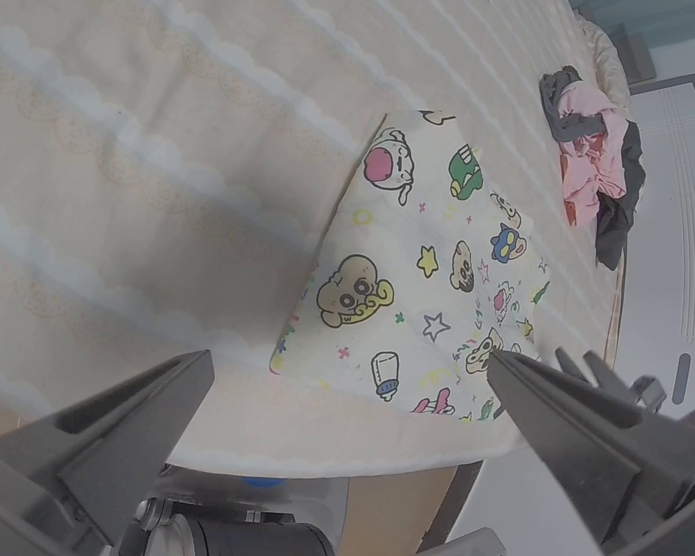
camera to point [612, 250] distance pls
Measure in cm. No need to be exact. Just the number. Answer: 62
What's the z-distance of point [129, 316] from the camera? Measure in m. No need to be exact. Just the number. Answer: 0.14
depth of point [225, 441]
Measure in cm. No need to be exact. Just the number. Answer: 18
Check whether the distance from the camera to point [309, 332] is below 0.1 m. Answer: No
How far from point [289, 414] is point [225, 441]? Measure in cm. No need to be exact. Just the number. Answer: 4
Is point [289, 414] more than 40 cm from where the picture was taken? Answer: No
